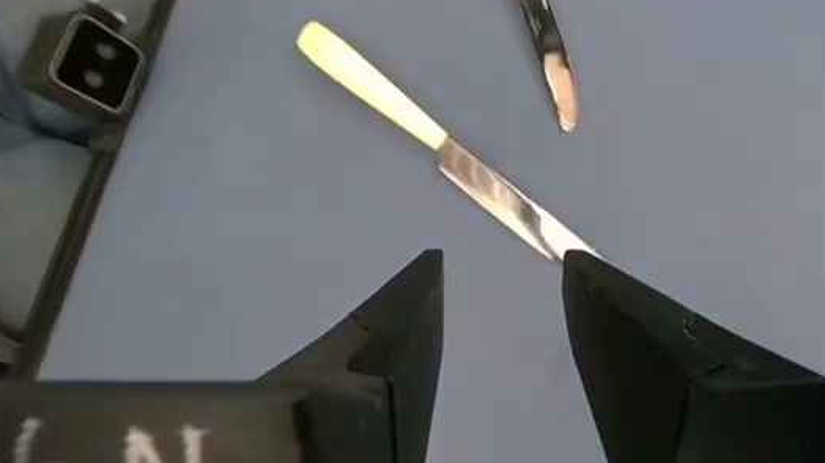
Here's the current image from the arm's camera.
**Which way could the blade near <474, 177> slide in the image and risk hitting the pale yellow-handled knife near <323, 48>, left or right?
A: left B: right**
A: left

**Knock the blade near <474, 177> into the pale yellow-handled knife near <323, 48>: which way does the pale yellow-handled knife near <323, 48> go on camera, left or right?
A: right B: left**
B: left

